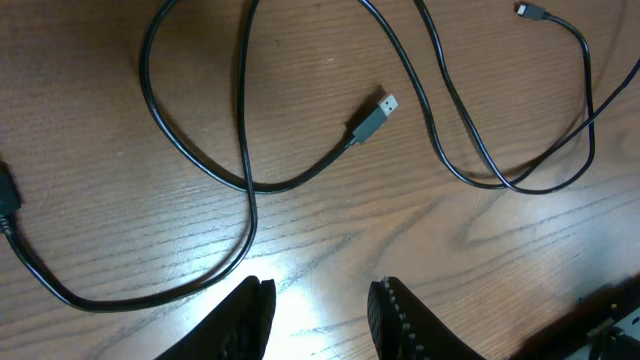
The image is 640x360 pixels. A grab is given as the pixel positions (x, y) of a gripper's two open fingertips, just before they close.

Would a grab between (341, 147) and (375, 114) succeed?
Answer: No

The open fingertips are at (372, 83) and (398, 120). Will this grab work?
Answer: Yes

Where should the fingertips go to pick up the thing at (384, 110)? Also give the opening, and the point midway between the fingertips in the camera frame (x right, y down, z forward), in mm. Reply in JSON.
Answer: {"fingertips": [[344, 109], [371, 150]], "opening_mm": 37, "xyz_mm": [26, -36, 235]}

